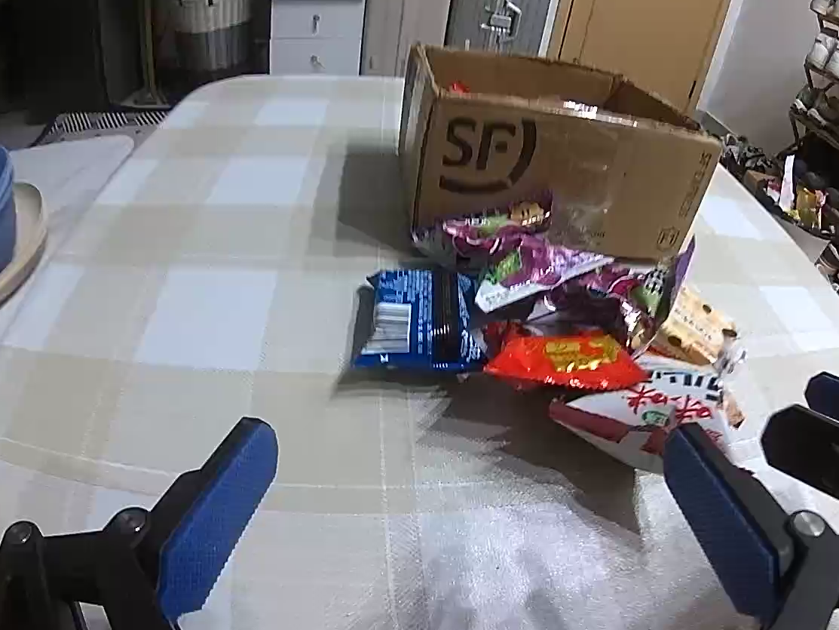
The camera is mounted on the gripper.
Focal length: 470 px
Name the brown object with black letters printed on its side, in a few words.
a cardboard box
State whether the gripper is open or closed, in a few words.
The gripper is open.
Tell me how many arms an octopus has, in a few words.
eight arms
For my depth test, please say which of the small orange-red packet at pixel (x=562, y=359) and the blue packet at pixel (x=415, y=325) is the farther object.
The blue packet
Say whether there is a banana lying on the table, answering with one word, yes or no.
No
